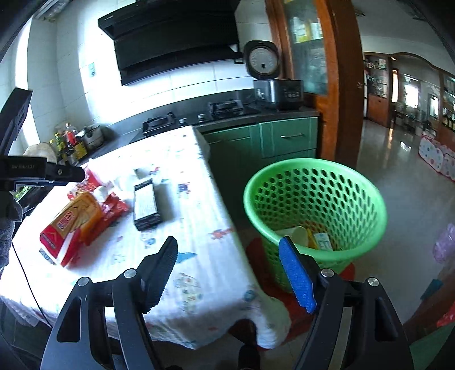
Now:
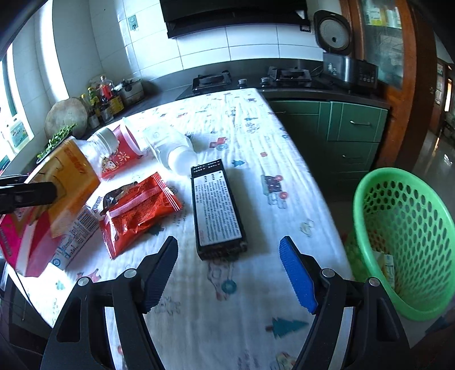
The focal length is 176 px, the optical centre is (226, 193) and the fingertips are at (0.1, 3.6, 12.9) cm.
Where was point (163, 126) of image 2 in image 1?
[119, 165]
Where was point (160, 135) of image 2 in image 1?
[116, 171]
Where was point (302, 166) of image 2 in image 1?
[207, 174]
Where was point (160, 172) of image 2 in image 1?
[115, 191]
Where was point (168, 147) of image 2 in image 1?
[122, 179]
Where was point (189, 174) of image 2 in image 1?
[133, 189]
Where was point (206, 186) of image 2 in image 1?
[142, 193]
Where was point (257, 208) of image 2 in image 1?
[171, 201]
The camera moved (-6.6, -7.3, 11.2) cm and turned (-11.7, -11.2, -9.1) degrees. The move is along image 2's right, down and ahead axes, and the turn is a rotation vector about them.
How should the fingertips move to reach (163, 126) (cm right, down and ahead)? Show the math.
Match in image 1: (119, 165)
Lens distortion: too large to triangulate
Depth ≈ 29.8 cm
Right of the camera ≈ -11.8 cm
Down from the camera ≈ -12.6 cm
From the fingertips = (right, down, depth) - fingertips = (-11.8, -12.6, 29.8) - (0.1, 3.6, 12.9) = (-11.9, -16.2, 16.9) cm
Would closing now pinch that exact spot? no
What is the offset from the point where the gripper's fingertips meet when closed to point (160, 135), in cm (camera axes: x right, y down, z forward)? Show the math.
Match in image 1: (116, 171)
Lens distortion: too large to triangulate
Depth ≈ 27.3 cm
Right of the camera ≈ -11.3 cm
Down from the camera ≈ -10.0 cm
From the fingertips = (right, down, depth) - fingertips = (-11.3, -10.0, 27.3) - (0.1, 3.6, 12.9) = (-11.4, -13.6, 14.4) cm
Would closing now pinch that exact spot? no
